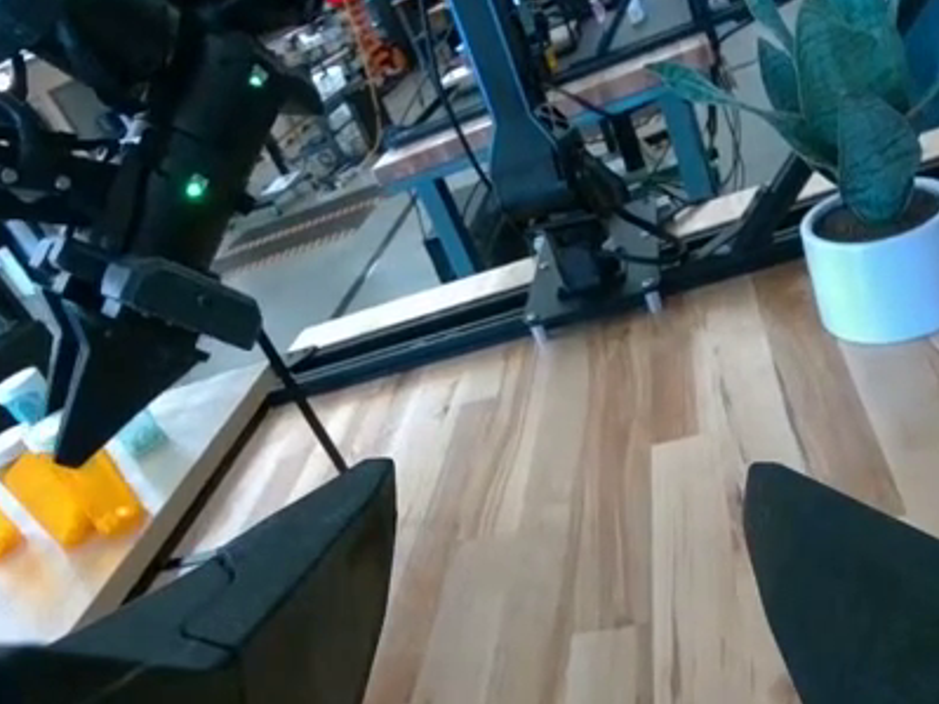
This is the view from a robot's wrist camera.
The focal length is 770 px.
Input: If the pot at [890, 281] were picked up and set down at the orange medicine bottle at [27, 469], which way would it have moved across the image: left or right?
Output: left
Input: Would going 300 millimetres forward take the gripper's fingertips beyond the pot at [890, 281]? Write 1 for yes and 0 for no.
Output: 0
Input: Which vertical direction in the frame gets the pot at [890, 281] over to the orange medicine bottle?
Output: down
